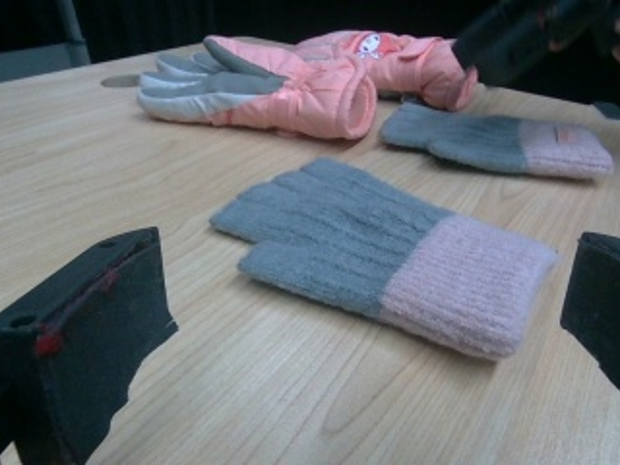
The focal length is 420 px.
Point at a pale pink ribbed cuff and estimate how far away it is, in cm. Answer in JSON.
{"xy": [464, 285], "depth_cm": 16.5}
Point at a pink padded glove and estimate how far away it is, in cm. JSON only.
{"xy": [266, 92], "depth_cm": 31.6}
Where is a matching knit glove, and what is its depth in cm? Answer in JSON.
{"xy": [398, 260], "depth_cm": 18.3}
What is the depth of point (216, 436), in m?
0.132
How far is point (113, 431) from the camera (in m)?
0.132
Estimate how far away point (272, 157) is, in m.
0.296
